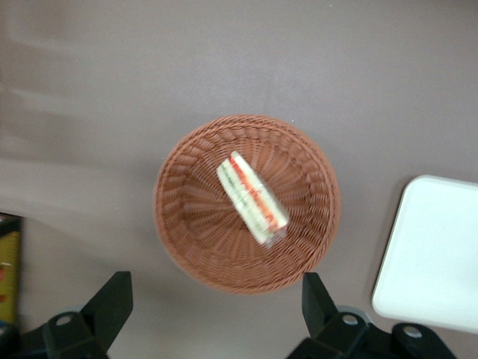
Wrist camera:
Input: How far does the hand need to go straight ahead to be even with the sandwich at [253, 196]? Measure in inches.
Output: Approximately 10 inches.
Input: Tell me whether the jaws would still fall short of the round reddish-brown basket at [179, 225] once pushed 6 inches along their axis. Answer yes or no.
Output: Yes.
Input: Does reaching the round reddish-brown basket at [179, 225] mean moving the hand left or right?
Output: Left.
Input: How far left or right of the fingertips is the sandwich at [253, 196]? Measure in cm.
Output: Right: 3 centimeters.
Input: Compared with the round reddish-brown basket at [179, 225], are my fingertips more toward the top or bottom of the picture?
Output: Bottom.
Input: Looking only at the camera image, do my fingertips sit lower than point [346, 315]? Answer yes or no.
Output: No.
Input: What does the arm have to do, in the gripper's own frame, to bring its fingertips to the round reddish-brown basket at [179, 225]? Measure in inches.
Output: Left: 4 inches / down: 3 inches / forward: 13 inches.
